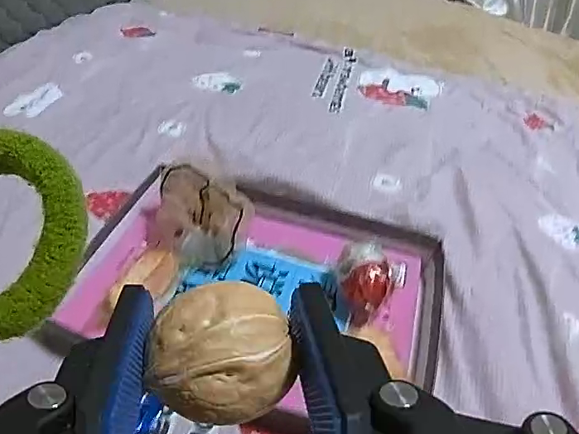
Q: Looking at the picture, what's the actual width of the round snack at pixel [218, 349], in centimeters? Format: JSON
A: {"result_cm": 3.0}
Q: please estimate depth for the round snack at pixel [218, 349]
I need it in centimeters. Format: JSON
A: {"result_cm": 9.7}
